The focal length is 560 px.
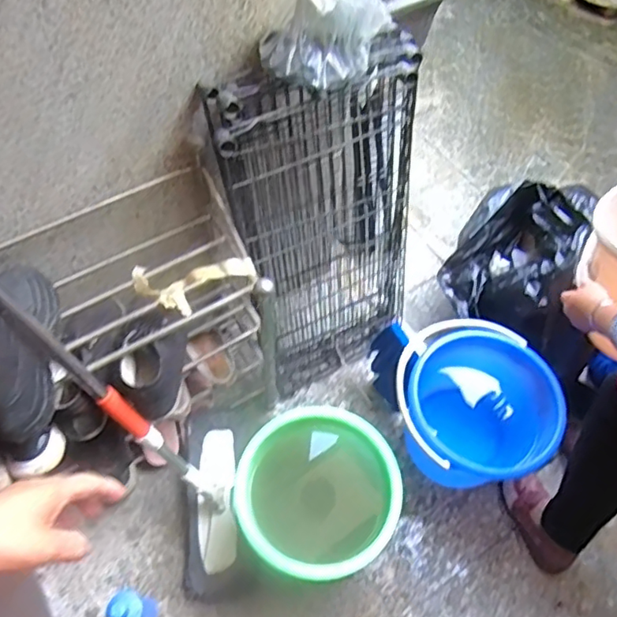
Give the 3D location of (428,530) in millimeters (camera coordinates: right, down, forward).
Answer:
(269, 496, 1249)

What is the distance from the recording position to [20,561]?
0.42 m

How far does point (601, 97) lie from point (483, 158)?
0.63 m

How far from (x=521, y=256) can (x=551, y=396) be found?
0.61 m

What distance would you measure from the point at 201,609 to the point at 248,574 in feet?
0.38

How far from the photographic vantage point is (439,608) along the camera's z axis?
1173 mm

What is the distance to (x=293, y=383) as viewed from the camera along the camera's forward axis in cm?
139.0

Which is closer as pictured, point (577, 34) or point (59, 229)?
point (59, 229)

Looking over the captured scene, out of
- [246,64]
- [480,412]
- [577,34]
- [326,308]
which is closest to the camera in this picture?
[246,64]

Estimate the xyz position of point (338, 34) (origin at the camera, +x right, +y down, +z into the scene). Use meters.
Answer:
(0.044, -0.395, 0.805)

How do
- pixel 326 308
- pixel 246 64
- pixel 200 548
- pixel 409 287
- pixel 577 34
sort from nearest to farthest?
1. pixel 246 64
2. pixel 200 548
3. pixel 326 308
4. pixel 409 287
5. pixel 577 34

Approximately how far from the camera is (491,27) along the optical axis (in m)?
2.45

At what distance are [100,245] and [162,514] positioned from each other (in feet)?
2.04

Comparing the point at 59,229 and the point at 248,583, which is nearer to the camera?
the point at 59,229

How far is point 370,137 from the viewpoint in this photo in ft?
3.36

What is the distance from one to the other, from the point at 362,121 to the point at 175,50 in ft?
1.14

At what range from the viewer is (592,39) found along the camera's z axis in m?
2.43

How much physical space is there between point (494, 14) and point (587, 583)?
2.30 meters

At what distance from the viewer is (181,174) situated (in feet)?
3.25

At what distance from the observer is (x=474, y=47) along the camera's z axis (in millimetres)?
2363

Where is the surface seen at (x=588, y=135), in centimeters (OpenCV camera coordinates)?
(104.5, -64.5, 208.4)

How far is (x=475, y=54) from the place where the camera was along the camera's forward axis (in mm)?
2335

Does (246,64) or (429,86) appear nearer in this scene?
(246,64)
